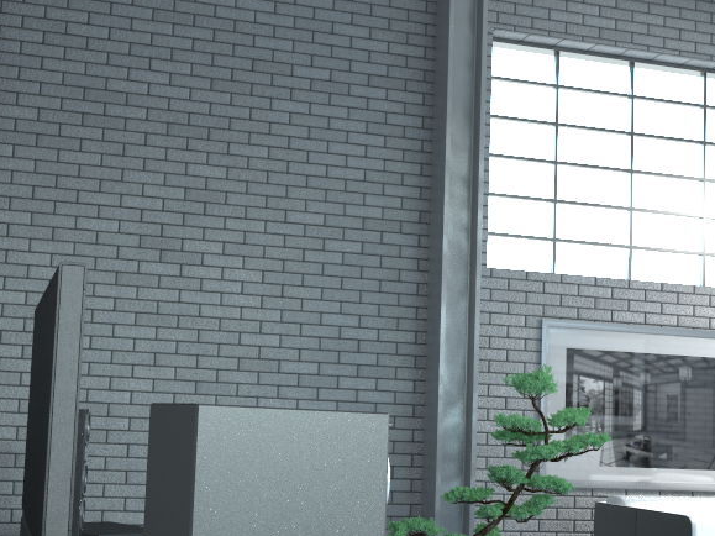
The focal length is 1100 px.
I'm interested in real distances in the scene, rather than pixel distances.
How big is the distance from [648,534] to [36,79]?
4024 mm

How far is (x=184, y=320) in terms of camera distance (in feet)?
19.8

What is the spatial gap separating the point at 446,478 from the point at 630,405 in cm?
140

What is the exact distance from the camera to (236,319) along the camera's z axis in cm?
612

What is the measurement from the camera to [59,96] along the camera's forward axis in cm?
595

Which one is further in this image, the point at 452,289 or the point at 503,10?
the point at 503,10

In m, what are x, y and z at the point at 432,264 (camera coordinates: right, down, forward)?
(0.43, -0.02, 6.38)

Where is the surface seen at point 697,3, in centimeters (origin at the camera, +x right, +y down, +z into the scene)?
(221, -173, 740)

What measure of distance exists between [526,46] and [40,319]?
4.43 m

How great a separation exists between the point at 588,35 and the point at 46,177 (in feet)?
11.5

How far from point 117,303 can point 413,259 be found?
1759mm

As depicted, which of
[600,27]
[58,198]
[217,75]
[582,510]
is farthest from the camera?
[600,27]

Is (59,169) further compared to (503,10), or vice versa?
(503,10)

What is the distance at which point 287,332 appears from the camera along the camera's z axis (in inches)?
244

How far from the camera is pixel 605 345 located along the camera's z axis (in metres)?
6.85

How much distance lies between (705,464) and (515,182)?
2141 millimetres

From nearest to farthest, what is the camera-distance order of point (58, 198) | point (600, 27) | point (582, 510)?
point (58, 198)
point (582, 510)
point (600, 27)

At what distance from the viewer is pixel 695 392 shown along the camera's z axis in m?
7.03

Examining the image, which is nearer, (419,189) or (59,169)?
(59,169)

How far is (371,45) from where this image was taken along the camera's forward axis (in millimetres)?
6598

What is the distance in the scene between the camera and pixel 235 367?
6084mm

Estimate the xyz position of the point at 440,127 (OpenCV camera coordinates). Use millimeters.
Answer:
(477, -812, 6448)

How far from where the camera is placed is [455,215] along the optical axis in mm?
6406
